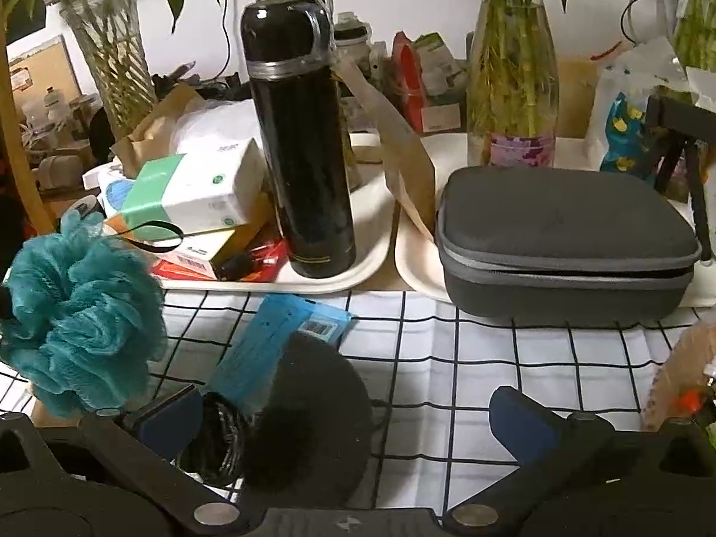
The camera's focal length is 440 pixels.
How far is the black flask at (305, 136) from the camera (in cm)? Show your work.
True size: about 6.1 cm
Edges: (263, 144), (340, 131)
Apparent size = sqrt((340 - 263)^2 + (144 - 131)^2) = 78 px
Distance from the camera = focal length * true size / apparent size = 440 * 6.1 / 78 = 34.4 cm
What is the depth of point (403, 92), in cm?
72.7
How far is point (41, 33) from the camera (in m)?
0.943
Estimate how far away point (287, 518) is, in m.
0.058
